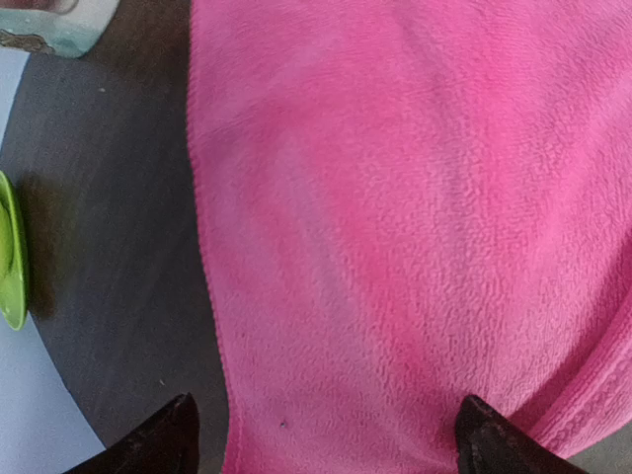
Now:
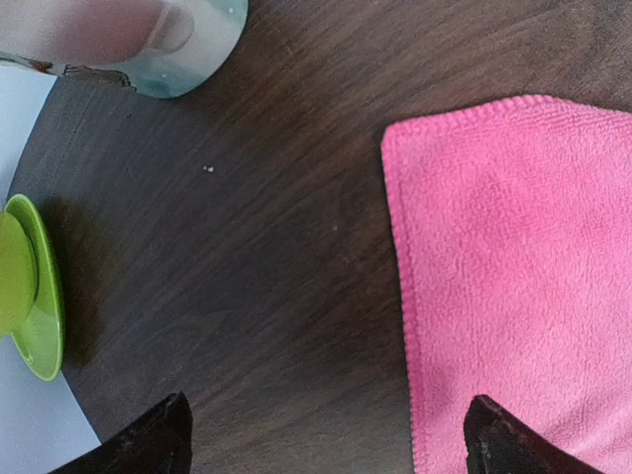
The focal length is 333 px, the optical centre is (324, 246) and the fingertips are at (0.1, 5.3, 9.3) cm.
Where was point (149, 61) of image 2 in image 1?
[53, 22]
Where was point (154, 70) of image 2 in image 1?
[59, 29]
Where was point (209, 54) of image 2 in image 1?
[97, 10]
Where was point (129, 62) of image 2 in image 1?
[40, 25]
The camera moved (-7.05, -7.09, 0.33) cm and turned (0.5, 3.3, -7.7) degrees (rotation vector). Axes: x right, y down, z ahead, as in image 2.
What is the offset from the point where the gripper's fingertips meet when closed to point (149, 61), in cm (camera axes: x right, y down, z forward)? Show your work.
Same point in image 1: (53, 22)
Lens distortion: too large to triangulate
Estimated depth ~ 10.0 cm
Right of the camera ~ -6.6 cm
Down from the camera ~ -6.9 cm
Offset = (right, down, depth) - fingertips = (-6.6, -6.9, 10.0) - (0.1, 5.3, 9.3) = (-6.7, -12.2, 0.7) cm
Between the fingers? no
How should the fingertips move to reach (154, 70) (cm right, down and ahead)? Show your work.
Same point in image 1: (59, 29)
Lens distortion: too large to triangulate
Estimated depth ~ 10.7 cm
Right of the camera ~ -6.7 cm
Down from the camera ~ -7.0 cm
Offset = (right, down, depth) - fingertips = (-6.7, -7.0, 10.7) - (0.1, 5.3, 9.3) = (-6.8, -12.3, 1.4) cm
Between the fingers? no
